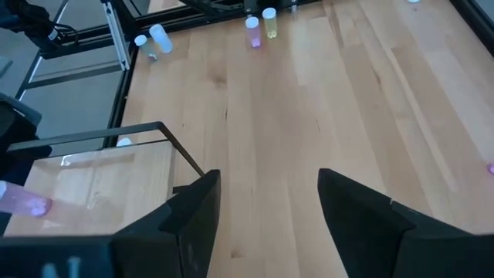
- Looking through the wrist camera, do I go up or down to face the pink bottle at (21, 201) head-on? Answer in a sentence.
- To point right at the pink bottle at (21, 201), the image-frame shift for the gripper is down.
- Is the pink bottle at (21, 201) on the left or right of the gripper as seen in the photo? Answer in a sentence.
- For alignment with the pink bottle at (21, 201), the direction of travel is left.
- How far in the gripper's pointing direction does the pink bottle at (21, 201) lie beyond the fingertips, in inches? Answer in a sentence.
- Moving straight along its axis, the tool tip reaches the level of the pink bottle at (21, 201) after 4.8 in.
